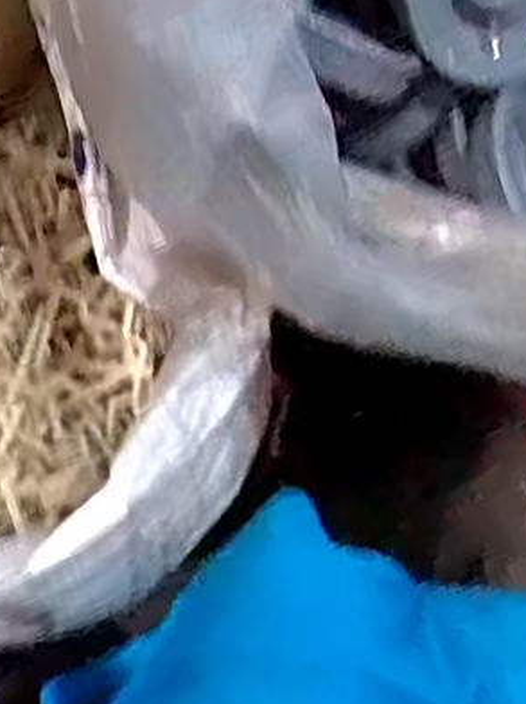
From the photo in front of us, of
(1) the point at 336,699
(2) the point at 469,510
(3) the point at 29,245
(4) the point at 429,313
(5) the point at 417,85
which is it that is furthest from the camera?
(2) the point at 469,510

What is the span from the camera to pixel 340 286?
1.758 feet

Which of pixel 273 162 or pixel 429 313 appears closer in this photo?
pixel 273 162

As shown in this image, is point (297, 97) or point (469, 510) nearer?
point (297, 97)

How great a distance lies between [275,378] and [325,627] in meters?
0.235

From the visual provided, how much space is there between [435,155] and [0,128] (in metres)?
0.315

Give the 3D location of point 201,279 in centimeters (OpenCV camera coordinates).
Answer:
(-3.3, -3.9, 58.2)

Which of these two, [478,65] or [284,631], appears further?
[478,65]

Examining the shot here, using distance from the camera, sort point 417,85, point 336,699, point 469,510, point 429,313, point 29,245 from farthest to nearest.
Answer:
point 469,510, point 29,245, point 417,85, point 429,313, point 336,699

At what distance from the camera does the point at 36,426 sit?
666 mm

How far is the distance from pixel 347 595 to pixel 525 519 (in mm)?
321

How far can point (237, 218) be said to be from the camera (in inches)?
21.01

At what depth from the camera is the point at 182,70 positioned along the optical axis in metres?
0.508

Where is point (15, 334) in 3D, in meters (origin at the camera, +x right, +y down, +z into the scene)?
(-0.157, -0.011, 0.668)

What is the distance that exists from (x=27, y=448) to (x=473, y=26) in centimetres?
36.1

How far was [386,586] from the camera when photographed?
519mm

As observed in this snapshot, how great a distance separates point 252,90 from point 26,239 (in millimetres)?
258

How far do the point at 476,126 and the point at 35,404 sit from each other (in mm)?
319

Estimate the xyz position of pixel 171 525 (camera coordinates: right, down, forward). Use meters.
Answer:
(-0.051, 0.098, 0.593)

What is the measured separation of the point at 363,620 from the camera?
50.0 centimetres

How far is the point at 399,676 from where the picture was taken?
1.607 feet

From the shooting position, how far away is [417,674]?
49.2cm

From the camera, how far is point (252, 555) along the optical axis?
0.537 meters
